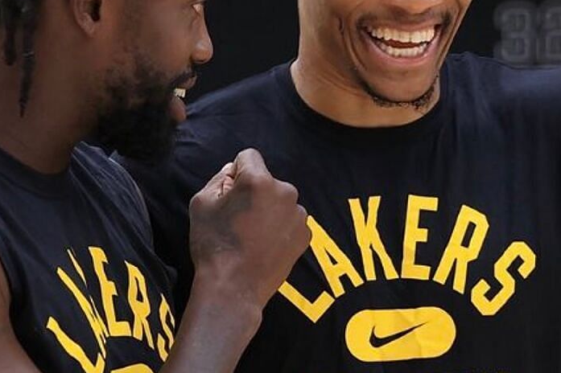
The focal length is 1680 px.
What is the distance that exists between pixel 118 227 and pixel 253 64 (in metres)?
7.92

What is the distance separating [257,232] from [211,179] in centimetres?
26

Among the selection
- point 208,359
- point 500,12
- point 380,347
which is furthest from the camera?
point 500,12

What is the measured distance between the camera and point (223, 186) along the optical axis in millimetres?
2368

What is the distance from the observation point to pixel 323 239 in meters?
2.62

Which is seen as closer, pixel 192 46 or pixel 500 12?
pixel 192 46

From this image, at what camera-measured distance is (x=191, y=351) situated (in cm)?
216

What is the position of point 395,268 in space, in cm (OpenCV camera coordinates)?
(18, 13, 262)

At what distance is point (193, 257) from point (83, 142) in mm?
272

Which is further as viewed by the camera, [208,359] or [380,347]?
[380,347]

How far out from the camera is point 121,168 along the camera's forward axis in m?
2.65

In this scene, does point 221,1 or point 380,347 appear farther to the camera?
point 221,1

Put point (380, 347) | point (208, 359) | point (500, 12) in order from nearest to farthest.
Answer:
point (208, 359) < point (380, 347) < point (500, 12)

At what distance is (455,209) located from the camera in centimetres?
265

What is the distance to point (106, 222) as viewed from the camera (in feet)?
7.99

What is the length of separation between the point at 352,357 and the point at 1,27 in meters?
0.76

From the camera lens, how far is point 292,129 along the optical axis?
2709mm

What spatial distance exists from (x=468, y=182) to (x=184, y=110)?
1.62 ft

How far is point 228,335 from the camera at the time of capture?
7.18ft

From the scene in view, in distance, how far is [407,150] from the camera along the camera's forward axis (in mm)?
2676

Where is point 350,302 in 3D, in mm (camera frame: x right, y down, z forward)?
(108, 179, 2599)

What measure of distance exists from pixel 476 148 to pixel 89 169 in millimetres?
632

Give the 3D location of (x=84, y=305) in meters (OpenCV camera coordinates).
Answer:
(-0.26, 0.16, 2.21)
